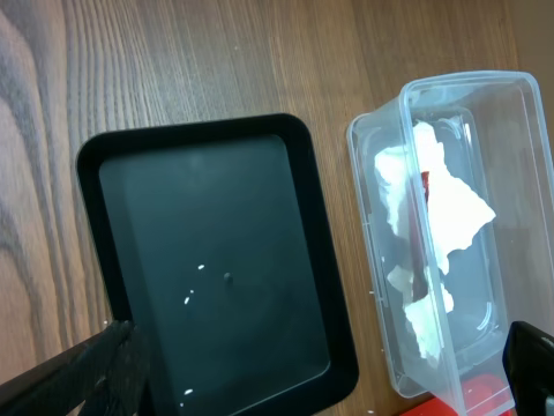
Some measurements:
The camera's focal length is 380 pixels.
The left-right offset of the black tray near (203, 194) with respect to the end effector is 111 mm left.
Measured along the approach axis, the fingertips are short of the black tray by 240 mm.
